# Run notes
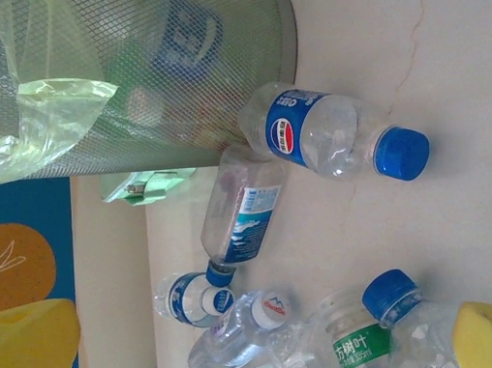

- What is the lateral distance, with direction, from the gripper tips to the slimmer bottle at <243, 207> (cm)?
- left by 1.9 cm
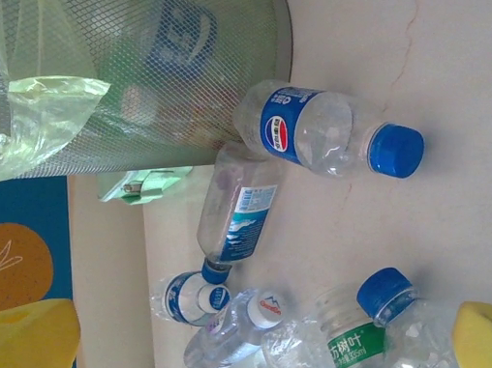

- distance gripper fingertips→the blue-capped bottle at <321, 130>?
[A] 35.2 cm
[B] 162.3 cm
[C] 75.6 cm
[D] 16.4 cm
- [D]
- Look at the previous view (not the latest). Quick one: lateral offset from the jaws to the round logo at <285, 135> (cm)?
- right by 1.5 cm
